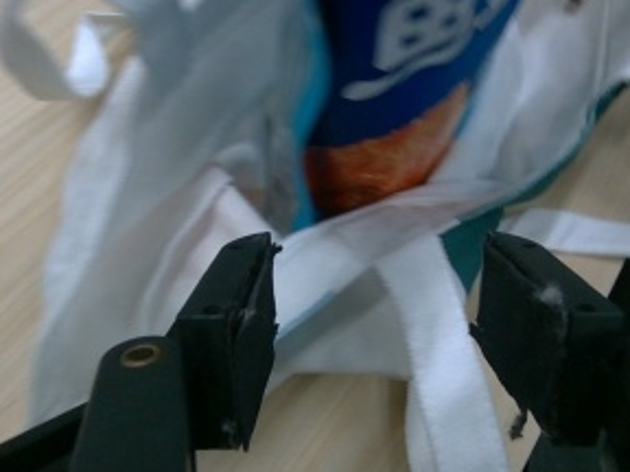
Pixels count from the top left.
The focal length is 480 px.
State how much farther from the camera pixel (381, 425) is than pixel (366, 42).
=> About 8.5 cm
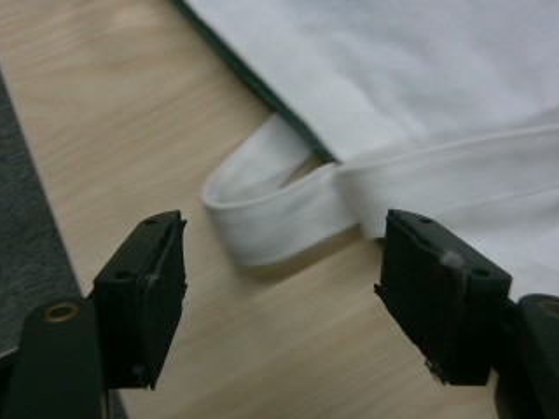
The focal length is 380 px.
State how much farther from the camera pixel (107, 178) is than pixel (49, 330).
=> About 9.2 cm
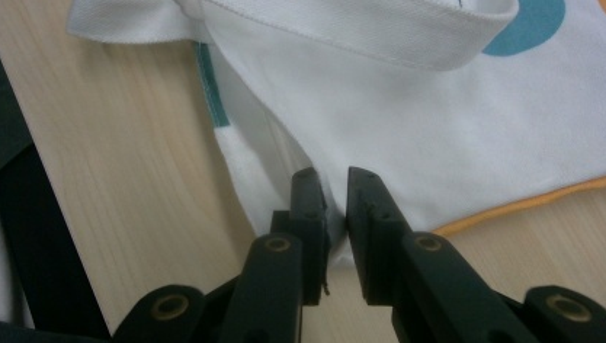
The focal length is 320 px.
State how much farther from the camera pixel (374, 135) is than pixel (124, 192).
=> About 2.5 cm
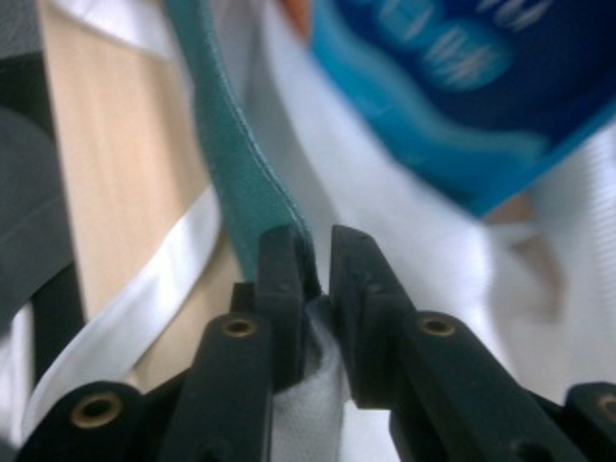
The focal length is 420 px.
State how much farther from the camera pixel (162, 116) is than pixel (384, 108).
=> About 6.2 cm
